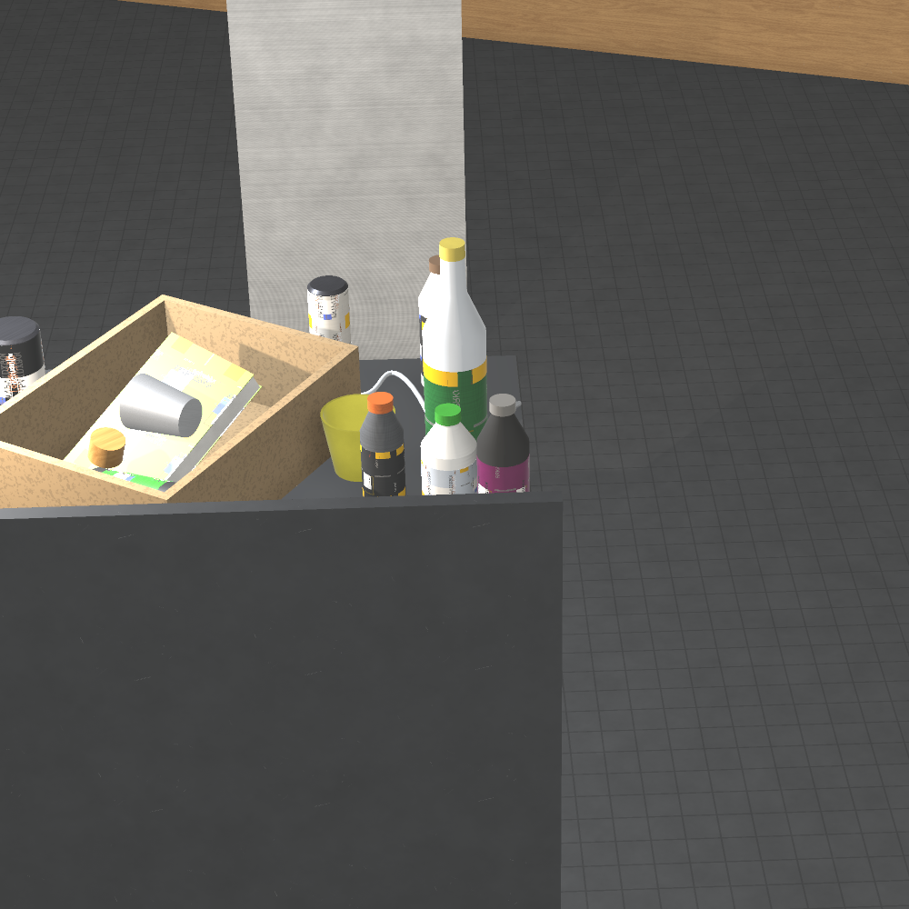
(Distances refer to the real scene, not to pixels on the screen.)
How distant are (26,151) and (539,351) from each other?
1.578 m

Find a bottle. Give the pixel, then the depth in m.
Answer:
[382,449], 2.636 m

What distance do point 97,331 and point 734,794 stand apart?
1.869 meters

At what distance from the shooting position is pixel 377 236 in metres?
4.326

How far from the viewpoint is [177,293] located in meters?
4.739

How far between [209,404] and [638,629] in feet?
3.910

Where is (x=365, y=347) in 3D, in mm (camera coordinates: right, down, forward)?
(-175, -211, 4452)

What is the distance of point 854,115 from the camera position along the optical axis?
5.464 meters

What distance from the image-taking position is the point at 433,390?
2694mm

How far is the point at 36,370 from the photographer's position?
2881 mm

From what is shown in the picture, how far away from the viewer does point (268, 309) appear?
14.443 ft

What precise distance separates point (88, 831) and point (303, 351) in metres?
0.687

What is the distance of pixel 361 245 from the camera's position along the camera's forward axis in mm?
4335

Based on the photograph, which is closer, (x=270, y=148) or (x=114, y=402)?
(x=114, y=402)

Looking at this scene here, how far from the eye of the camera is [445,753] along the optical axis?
241.2 centimetres

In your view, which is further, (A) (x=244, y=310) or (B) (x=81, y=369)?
(A) (x=244, y=310)

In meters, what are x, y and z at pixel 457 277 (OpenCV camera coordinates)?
(0.004, -0.206, 2.630)

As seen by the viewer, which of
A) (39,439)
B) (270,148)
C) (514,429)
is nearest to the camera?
(514,429)
